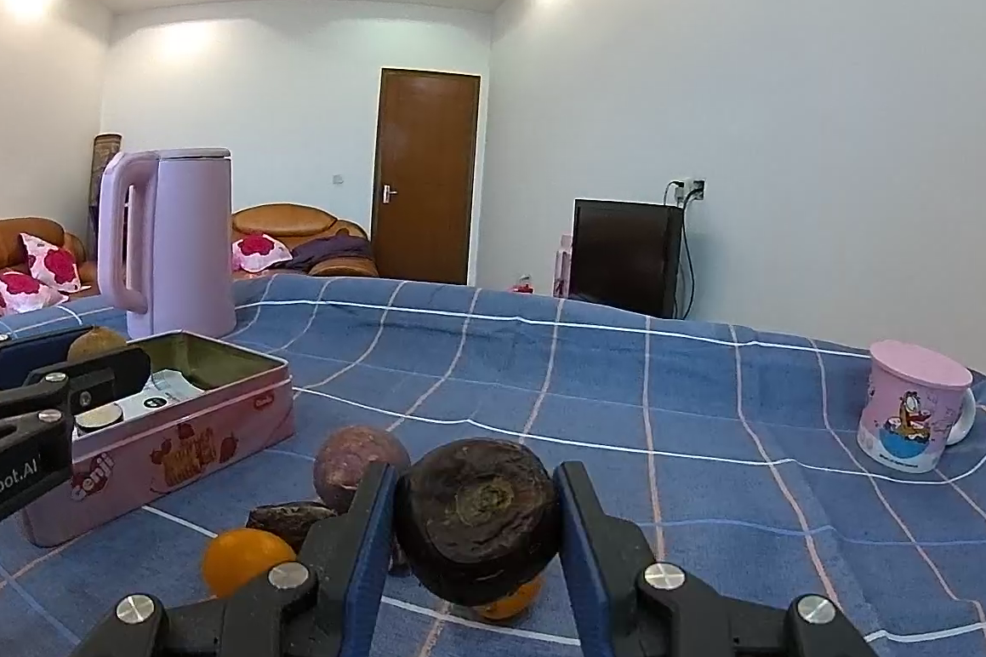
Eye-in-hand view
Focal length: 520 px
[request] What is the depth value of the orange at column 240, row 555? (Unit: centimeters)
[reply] 17.0 centimeters.
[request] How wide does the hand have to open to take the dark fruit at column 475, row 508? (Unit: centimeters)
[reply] 3.4 centimeters.
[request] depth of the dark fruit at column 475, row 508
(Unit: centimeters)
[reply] 10.3 centimeters.
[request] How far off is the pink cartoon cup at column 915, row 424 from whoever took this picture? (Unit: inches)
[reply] 11.4 inches.
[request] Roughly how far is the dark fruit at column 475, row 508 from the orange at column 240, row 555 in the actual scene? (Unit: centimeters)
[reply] 11.9 centimeters.
